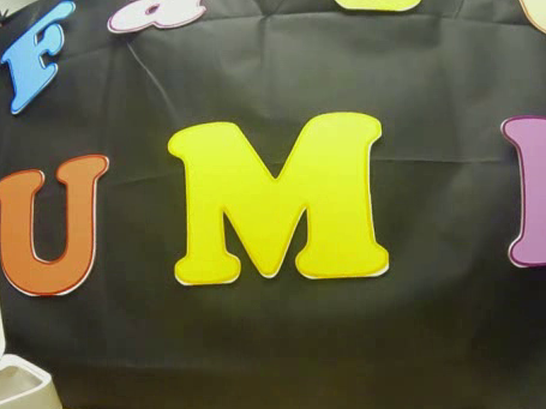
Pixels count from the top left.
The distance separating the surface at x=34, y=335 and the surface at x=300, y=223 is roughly 640 mm.
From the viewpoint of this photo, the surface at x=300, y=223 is 632 mm away.
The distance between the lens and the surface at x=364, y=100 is 650 mm.
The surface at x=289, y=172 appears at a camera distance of 644 mm.
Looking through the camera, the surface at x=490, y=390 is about 568 mm away.
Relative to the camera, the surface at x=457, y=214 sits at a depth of 587 mm.
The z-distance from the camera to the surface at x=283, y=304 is 622 mm.
